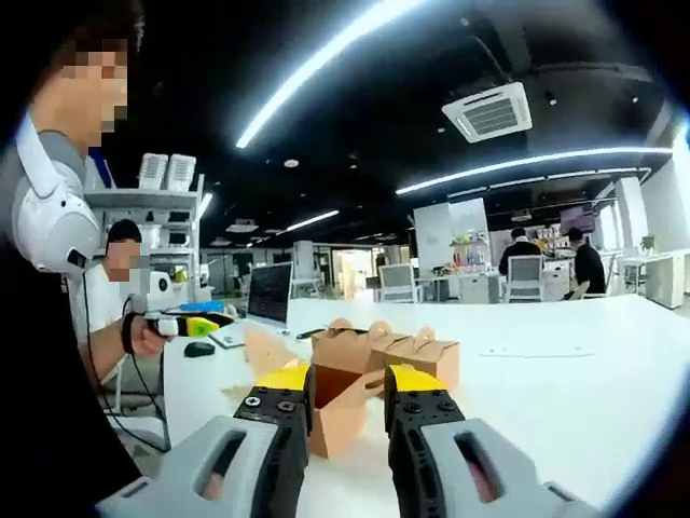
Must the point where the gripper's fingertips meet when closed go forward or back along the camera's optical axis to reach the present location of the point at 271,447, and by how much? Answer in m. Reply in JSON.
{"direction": "back", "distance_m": 0.086}

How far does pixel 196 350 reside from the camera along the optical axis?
0.50m

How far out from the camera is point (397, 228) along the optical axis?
557.2 cm

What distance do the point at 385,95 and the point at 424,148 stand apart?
45.96 inches

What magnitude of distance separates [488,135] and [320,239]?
14.431ft

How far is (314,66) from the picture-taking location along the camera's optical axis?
129.4 cm

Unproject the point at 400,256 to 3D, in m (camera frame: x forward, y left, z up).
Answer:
(5.602, -1.271, 0.103)

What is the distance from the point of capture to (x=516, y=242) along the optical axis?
210.0 cm

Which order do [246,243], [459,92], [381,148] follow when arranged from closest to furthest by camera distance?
[459,92] → [381,148] → [246,243]

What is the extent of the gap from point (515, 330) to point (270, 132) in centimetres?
294.1

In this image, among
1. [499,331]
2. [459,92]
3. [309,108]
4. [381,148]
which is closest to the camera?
[499,331]

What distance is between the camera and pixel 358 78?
159.2 cm

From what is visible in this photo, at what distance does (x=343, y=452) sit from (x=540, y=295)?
2702 millimetres

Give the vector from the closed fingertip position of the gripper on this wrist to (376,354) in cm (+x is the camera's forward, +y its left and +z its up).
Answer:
(23.3, -3.5, -10.4)

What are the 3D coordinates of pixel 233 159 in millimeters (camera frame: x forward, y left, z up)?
(2782, 1704, 1484)

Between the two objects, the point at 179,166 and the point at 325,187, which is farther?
the point at 325,187

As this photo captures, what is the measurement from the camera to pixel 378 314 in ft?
3.37

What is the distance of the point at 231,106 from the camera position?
1727 millimetres

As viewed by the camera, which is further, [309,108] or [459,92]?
[309,108]

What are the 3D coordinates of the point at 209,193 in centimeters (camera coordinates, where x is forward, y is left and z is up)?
(365.4, 270.2, 128.7)

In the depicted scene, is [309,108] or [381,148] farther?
[381,148]

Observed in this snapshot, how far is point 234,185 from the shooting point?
3.58 metres

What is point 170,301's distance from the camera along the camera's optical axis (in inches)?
11.67

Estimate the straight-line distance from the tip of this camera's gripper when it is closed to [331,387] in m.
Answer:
0.22

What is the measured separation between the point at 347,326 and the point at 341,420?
26.5 centimetres

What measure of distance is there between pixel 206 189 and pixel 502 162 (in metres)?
5.18

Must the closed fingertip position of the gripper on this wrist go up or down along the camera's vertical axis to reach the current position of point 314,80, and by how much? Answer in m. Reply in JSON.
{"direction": "up", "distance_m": 1.720}
